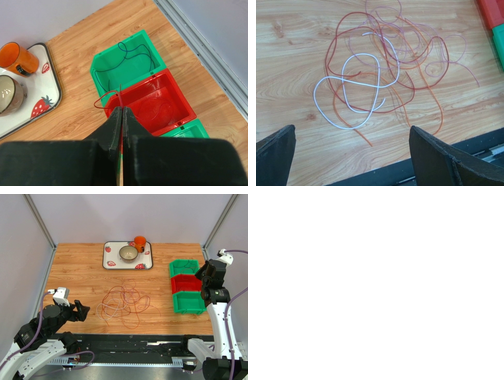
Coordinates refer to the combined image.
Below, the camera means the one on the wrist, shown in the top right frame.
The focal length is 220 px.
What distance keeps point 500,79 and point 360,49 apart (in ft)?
1.215

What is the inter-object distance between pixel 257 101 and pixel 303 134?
92 millimetres

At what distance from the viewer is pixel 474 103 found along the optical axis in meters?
0.523

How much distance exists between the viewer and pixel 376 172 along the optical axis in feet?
1.268

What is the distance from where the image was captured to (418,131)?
0.431 ft

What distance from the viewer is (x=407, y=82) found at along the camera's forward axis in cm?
46.3

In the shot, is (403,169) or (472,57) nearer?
(403,169)

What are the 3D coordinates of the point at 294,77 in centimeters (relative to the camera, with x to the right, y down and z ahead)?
(-15.0, -2.8, 37.0)

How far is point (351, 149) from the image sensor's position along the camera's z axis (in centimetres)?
37.5

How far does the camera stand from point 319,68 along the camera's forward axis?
1.289 ft

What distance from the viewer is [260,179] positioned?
0.278 ft

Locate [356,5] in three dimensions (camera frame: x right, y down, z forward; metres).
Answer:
(-0.051, -0.186, 0.468)

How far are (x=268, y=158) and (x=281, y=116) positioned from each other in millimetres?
273

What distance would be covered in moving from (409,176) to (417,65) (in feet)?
0.756

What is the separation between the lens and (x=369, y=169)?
378mm

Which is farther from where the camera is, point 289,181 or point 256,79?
point 256,79

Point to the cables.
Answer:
(377, 77)

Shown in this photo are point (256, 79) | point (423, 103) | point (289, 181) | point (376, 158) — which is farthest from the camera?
point (423, 103)
